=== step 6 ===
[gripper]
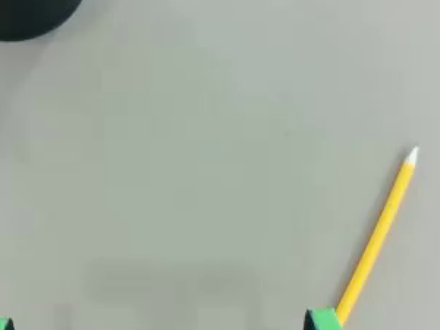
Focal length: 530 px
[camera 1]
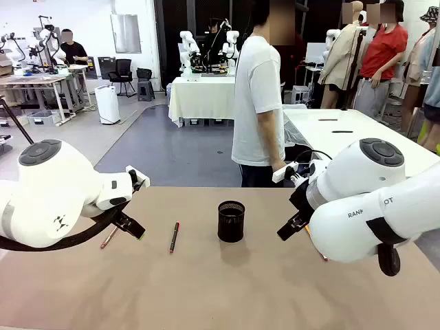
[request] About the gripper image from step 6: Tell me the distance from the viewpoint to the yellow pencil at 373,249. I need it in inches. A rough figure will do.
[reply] About 12 inches.
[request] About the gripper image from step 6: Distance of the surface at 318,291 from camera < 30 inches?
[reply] Yep.
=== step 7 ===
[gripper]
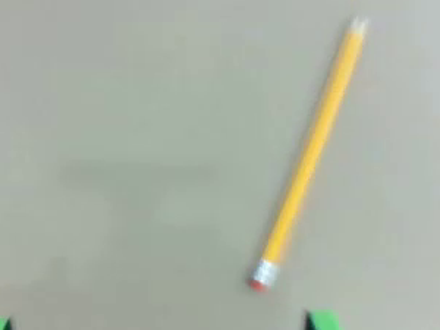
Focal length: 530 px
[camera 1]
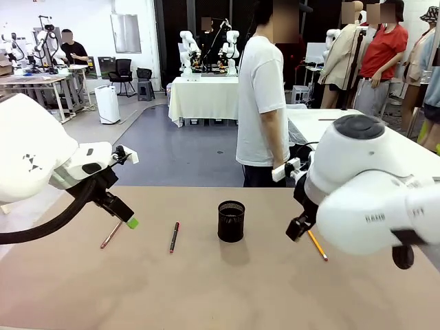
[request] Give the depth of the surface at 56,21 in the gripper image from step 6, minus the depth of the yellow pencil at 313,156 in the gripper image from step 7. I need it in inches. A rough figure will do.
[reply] -2 inches.
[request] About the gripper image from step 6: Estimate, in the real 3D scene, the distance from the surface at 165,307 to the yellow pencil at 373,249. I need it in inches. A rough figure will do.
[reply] About 5 inches.
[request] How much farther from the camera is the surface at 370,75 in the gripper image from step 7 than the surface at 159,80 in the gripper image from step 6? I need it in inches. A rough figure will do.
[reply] 2 inches.
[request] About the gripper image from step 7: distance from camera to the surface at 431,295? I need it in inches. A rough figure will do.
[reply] About 14 inches.
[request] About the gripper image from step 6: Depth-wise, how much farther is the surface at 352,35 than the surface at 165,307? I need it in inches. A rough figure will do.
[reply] About 2 inches.
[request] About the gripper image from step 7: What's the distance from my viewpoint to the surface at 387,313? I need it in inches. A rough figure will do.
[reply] About 14 inches.
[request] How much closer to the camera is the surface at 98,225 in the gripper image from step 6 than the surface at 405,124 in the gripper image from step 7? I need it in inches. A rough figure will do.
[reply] 4 inches.
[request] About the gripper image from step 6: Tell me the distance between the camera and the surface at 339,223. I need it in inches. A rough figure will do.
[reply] About 12 inches.
